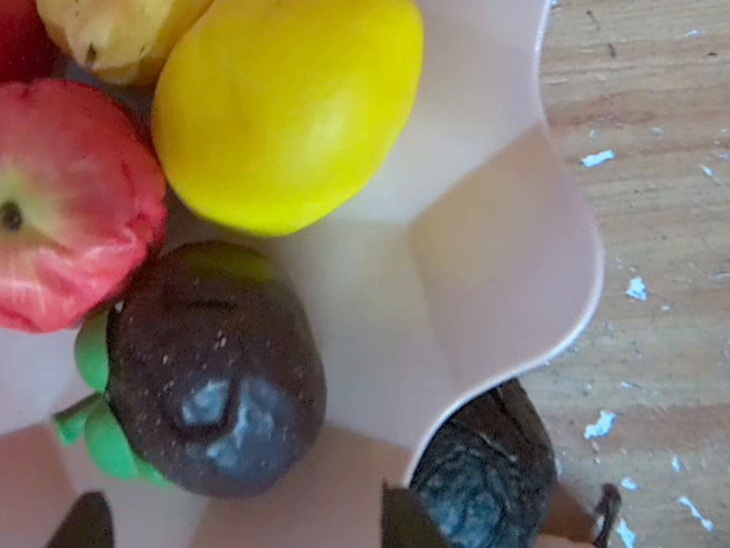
Q1. Work out how far the surface at (681,39) is from the surface at (580,121). Roughly is fine.
A1. around 43 mm

Q2. Given the surface at (262,104) and the surface at (383,260), return the one closer to the camera.
A2. the surface at (262,104)

Q3. How far away from the viewer does the surface at (603,158) sit? Roughly is fine.
A3. around 245 mm

